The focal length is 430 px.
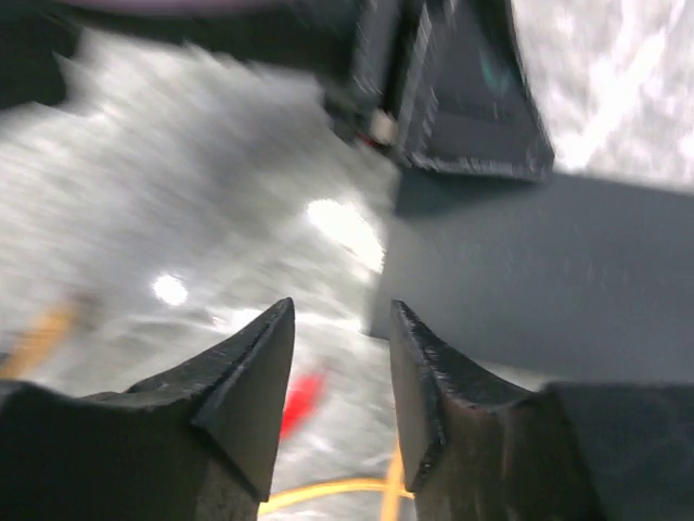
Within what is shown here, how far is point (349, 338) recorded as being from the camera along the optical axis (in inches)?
9.07

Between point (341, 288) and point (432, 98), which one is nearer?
point (432, 98)

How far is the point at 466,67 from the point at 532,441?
149 millimetres

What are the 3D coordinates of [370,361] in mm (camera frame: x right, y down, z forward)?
(8, 55, 228)

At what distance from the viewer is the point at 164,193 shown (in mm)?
251

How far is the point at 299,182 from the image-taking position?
245 mm

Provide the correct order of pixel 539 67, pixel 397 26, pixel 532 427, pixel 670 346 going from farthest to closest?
1. pixel 539 67
2. pixel 670 346
3. pixel 397 26
4. pixel 532 427

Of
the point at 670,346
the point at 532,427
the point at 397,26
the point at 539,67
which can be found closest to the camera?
the point at 532,427

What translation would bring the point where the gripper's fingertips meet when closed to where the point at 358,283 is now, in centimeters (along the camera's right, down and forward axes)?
(0.7, -0.4, 8.5)

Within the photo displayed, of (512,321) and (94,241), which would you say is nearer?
(512,321)

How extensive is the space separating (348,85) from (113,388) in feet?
0.684

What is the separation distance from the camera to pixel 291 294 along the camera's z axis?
9.31 inches

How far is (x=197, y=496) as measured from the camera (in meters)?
0.070

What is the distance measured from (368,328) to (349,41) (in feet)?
0.458

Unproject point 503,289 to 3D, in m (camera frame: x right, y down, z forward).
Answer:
(0.078, 0.016, 0.223)

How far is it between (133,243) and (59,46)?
149mm

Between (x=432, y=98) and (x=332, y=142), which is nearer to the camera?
(x=432, y=98)

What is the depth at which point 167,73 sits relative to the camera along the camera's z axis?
0.858 ft

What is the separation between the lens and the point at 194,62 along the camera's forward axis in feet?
0.856

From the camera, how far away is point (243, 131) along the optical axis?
0.827 ft

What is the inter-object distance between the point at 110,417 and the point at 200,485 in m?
0.031

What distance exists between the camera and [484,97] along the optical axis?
164 millimetres

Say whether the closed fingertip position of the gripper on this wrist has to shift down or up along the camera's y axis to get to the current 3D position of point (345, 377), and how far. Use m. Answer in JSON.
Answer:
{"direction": "down", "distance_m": 0.045}

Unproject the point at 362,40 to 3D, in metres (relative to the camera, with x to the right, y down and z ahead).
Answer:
(0.003, -0.072, 0.141)

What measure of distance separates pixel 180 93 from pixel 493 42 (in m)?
0.189

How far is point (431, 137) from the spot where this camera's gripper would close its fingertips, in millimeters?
72

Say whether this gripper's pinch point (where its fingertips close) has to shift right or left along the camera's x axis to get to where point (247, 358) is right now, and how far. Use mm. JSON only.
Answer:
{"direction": "left", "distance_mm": 18}
